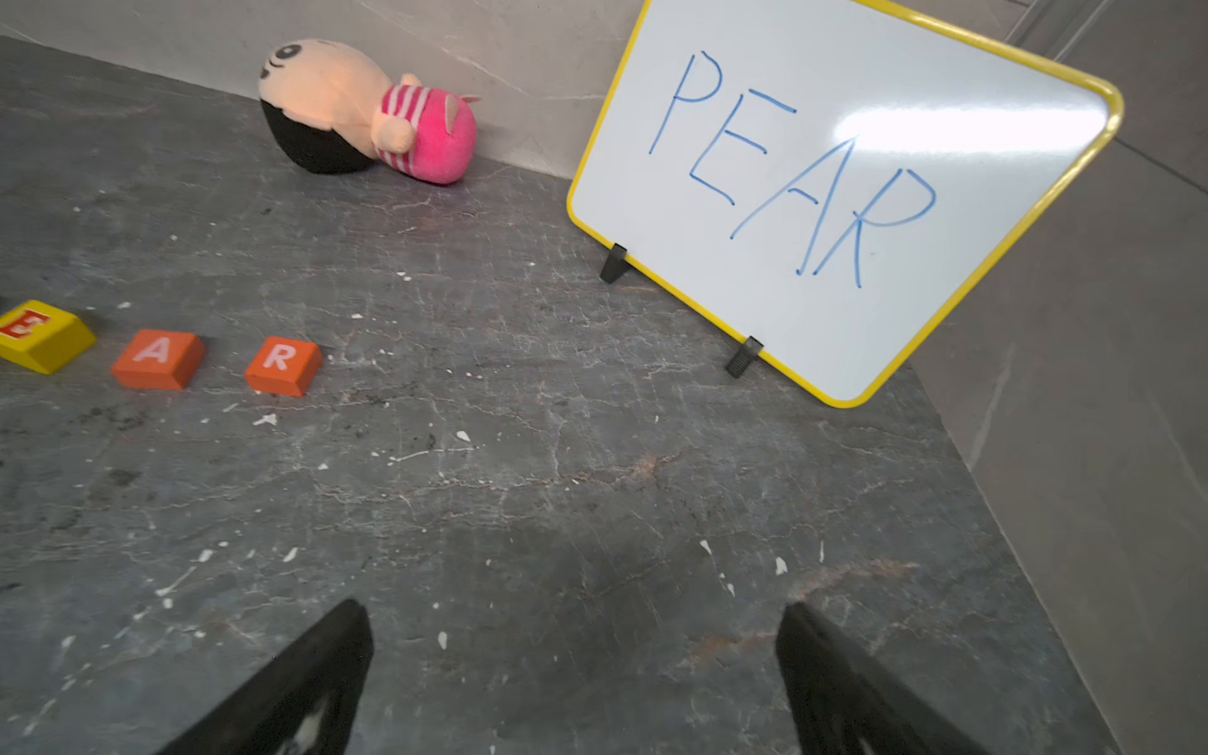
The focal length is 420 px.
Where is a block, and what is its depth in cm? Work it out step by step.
Position in the image: (161, 360)
Edge pixels: (156, 388), (159, 330)
Size in pixels = √((159 - 156)² + (388 - 330)²) = 58 px
Real size ≈ 3.4 cm
Depth = focal length · real size / size in pixels = 420 · 3.4 / 58 = 24.6 cm
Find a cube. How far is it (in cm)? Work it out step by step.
Position in the image: (287, 363)
Edge pixels: (279, 394), (287, 339)
Size in pixels = √((287 - 279)² + (394 - 339)²) = 56 px
Real size ≈ 3.3 cm
Depth = focal length · real size / size in pixels = 420 · 3.3 / 56 = 24.8 cm
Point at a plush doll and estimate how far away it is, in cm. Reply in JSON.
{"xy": [341, 116], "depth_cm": 35.2}
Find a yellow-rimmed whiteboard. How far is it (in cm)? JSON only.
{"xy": [828, 153], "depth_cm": 29.0}
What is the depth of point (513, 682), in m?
0.20
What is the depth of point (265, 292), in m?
0.30
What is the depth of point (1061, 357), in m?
0.35
